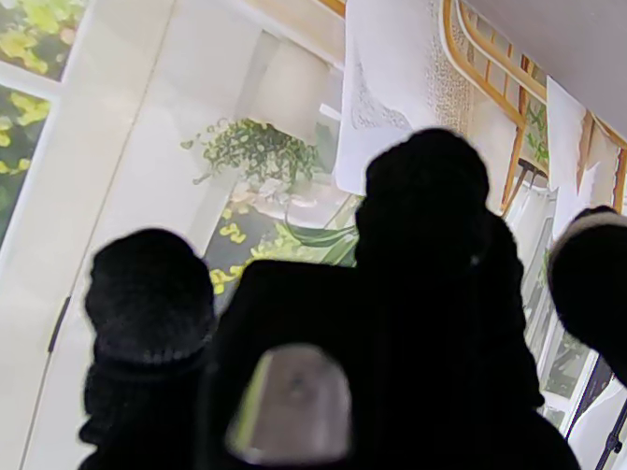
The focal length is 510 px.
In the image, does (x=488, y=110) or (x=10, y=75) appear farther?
(x=488, y=110)

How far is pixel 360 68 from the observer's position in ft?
1.414

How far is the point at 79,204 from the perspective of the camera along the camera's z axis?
13.26 inches

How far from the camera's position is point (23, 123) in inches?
12.03

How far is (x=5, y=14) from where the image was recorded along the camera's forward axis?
28.5 centimetres

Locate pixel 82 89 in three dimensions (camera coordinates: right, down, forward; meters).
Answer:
(-0.138, -0.088, 0.317)

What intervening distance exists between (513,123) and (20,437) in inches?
21.97

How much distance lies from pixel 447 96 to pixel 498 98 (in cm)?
9.4

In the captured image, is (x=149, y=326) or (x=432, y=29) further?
(x=432, y=29)

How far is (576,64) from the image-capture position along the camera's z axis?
0.469 m

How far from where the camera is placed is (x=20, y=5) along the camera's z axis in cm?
28.8

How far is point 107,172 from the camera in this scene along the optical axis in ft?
1.119

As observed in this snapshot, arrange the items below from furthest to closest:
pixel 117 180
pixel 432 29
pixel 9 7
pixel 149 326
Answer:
pixel 432 29 > pixel 117 180 > pixel 9 7 > pixel 149 326

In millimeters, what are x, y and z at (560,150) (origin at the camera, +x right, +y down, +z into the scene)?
(341, -116, 676)

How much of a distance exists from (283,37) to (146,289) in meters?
0.344

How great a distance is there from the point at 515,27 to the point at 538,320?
0.516m

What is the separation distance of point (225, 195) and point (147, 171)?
0.064m

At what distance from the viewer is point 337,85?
0.423 m

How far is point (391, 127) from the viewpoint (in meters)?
0.469

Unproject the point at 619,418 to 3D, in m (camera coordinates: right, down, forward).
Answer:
(0.669, 0.400, 1.073)

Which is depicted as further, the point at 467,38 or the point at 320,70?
the point at 467,38

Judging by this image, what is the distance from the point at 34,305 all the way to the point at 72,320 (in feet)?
0.088

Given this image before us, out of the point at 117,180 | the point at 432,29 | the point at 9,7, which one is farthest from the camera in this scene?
the point at 432,29
